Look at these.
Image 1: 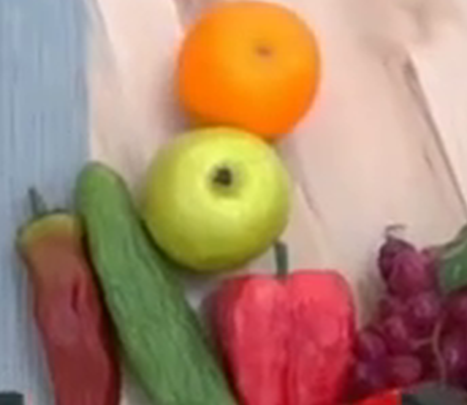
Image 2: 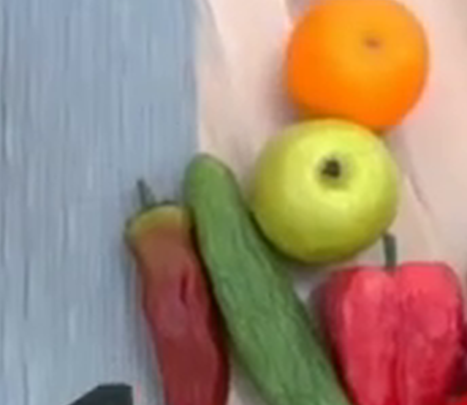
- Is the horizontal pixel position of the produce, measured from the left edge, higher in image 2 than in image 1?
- yes
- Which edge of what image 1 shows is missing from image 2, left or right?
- right
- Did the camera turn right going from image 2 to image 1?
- yes
